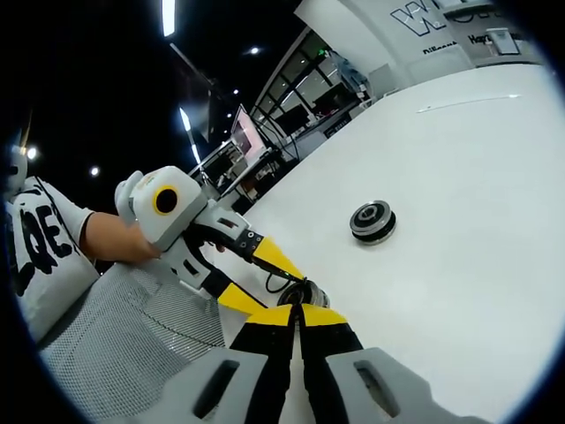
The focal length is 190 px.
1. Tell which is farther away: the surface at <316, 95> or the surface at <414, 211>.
the surface at <316, 95>
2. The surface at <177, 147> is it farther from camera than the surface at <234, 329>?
yes
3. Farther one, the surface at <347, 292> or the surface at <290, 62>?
the surface at <290, 62>
